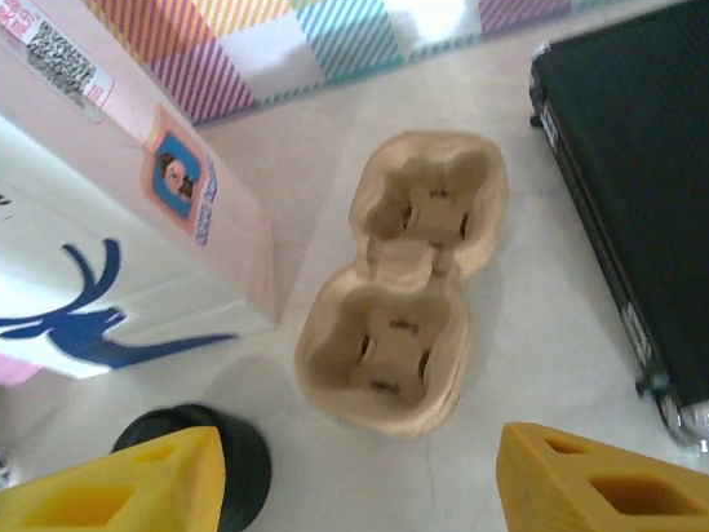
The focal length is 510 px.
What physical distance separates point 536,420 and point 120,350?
33.3 cm

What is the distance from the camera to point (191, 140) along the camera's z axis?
1.170ft

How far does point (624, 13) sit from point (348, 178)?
1.004 feet

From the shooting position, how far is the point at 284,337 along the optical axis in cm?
42.4

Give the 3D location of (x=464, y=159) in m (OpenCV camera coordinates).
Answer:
(0.080, -0.077, 0.368)

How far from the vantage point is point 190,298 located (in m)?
0.368

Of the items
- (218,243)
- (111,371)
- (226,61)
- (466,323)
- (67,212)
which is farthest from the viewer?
(226,61)

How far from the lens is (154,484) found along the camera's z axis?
0.228 ft

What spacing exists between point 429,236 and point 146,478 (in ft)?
1.081

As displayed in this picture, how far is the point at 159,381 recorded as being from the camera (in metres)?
0.444

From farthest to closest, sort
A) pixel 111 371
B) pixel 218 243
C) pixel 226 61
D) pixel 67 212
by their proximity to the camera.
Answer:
1. pixel 226 61
2. pixel 111 371
3. pixel 218 243
4. pixel 67 212

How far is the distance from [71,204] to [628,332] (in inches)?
13.17

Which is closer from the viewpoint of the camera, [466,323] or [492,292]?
[466,323]

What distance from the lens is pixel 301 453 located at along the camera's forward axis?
375 millimetres

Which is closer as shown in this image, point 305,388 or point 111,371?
point 305,388

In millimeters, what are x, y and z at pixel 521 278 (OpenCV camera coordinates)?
(125, 9, 381)

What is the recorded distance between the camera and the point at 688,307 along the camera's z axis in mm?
272

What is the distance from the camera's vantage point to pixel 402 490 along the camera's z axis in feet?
1.119

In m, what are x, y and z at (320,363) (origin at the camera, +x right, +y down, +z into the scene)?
(-0.022, 0.065, 0.338)

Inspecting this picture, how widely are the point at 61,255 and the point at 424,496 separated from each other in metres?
0.276

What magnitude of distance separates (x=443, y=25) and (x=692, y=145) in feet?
0.969

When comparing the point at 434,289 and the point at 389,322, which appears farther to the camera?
the point at 389,322

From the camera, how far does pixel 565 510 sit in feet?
0.213
